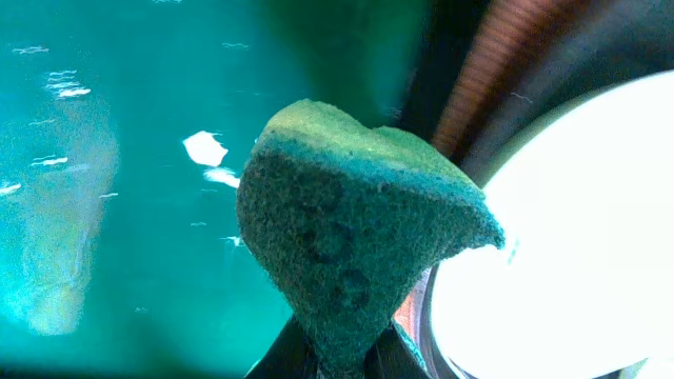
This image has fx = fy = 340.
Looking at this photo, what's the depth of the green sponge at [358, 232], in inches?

2.6 inches

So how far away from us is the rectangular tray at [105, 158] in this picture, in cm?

13.6 centimeters

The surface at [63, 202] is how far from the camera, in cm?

14.2 centimeters

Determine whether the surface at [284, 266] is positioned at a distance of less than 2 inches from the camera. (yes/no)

no

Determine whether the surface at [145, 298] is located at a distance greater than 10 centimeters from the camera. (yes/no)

yes

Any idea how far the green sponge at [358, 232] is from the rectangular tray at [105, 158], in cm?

12.2 centimeters

